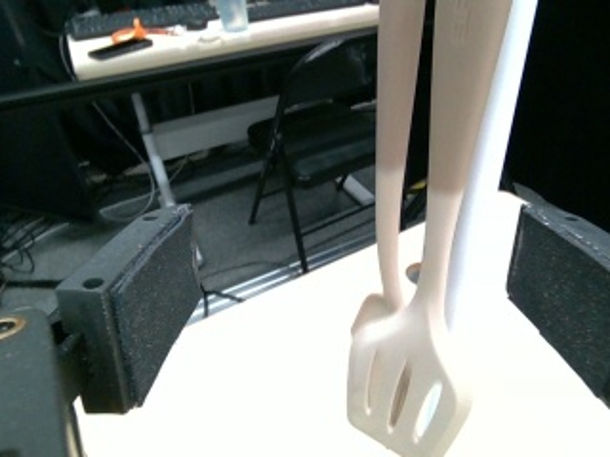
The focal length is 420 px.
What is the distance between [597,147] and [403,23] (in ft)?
4.485

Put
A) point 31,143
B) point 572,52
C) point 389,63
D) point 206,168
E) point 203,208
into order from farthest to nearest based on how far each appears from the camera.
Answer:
point 206,168, point 203,208, point 31,143, point 572,52, point 389,63

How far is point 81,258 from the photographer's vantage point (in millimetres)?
1619

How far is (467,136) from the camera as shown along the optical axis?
5.94 inches

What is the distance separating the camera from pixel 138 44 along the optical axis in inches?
44.44

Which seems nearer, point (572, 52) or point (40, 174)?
point (572, 52)

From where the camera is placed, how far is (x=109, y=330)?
0.234 feet

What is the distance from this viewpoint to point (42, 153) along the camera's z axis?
1432 mm

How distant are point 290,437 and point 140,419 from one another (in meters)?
0.153

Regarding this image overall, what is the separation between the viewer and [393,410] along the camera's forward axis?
0.254 m

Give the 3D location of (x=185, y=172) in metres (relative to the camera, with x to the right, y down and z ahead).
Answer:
(-0.583, -0.277, 2.075)

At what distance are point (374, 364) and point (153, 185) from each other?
1.887 m

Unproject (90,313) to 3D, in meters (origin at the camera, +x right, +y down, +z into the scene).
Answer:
(-0.036, 0.014, 0.071)

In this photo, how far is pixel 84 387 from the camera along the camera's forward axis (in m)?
0.074

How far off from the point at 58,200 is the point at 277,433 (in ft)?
4.945

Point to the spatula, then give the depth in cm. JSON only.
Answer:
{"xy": [412, 391], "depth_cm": 24.0}

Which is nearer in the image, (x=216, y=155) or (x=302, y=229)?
(x=302, y=229)

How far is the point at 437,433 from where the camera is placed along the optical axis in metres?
0.236
